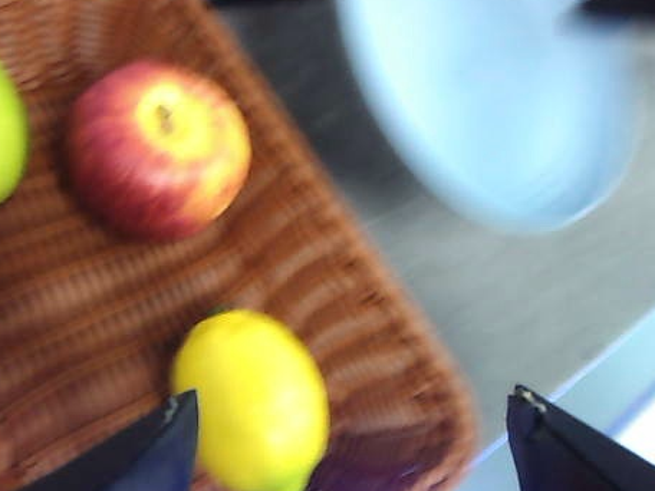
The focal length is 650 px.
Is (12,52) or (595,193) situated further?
(595,193)

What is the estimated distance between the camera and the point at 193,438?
0.347ft

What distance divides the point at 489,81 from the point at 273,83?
13.1 centimetres

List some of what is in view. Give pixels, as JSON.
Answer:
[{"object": "lemon", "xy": [253, 402]}]

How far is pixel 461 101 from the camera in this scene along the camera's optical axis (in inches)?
13.06

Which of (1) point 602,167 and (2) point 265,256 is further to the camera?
(1) point 602,167

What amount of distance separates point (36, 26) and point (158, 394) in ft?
0.591

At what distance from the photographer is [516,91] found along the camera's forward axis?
35.3 cm

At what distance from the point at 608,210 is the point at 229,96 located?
0.303 m

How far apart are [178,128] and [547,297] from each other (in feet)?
0.861

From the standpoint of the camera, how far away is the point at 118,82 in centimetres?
26.8

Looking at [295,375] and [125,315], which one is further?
[125,315]

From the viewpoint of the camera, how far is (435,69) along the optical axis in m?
0.327

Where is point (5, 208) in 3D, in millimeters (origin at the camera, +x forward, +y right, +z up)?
(298, -142, 16)

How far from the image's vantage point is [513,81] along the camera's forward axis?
0.354 m

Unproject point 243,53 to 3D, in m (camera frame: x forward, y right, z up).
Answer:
(0.403, -0.050, 0.115)

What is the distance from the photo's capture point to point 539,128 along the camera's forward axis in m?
0.355

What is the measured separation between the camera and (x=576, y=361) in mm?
402
